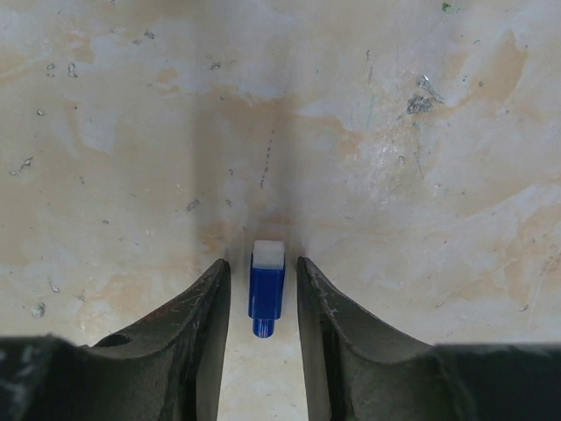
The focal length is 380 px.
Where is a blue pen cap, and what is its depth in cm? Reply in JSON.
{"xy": [266, 258], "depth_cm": 14.3}
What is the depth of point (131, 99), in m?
0.125
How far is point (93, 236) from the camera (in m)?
0.145
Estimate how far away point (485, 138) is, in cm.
12.9
